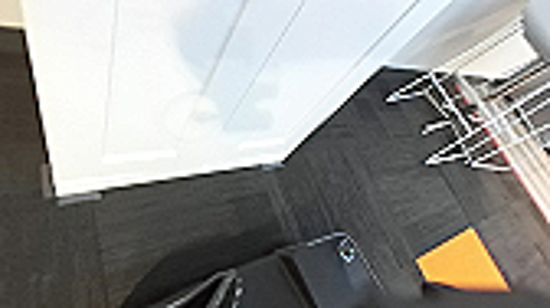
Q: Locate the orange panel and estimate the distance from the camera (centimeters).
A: column 463, row 267, 152 centimeters
